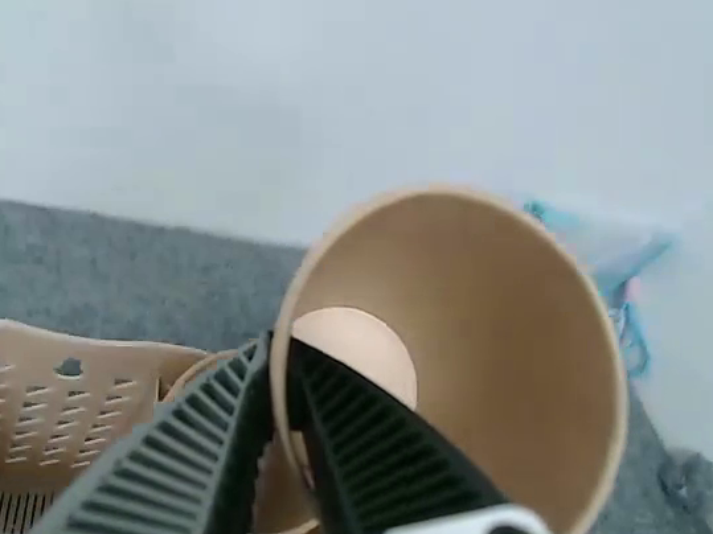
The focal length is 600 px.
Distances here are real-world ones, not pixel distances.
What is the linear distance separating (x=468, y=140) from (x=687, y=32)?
0.18 meters

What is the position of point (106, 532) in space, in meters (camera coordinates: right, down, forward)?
(-0.033, 0.036, 0.079)

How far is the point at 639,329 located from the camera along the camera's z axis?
29.77 inches

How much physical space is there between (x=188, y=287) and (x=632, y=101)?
0.41 m

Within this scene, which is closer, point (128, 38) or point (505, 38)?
point (128, 38)

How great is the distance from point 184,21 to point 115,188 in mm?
153

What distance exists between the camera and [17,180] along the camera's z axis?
0.43 metres

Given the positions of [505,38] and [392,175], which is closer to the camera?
[505,38]

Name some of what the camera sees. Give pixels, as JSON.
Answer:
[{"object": "brown paper cup", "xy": [476, 343]}, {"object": "basket", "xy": [27, 419]}]

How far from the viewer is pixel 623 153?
1.919 feet

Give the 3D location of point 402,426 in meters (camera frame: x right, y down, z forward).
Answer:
(0.008, 0.027, 0.101)

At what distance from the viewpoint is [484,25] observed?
1.382ft

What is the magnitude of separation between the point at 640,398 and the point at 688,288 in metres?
0.14

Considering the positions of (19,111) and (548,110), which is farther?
(548,110)

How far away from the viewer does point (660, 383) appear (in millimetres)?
726

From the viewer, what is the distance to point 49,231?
1.426 ft

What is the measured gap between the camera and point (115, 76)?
0.38 metres

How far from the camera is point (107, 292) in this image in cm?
42.9
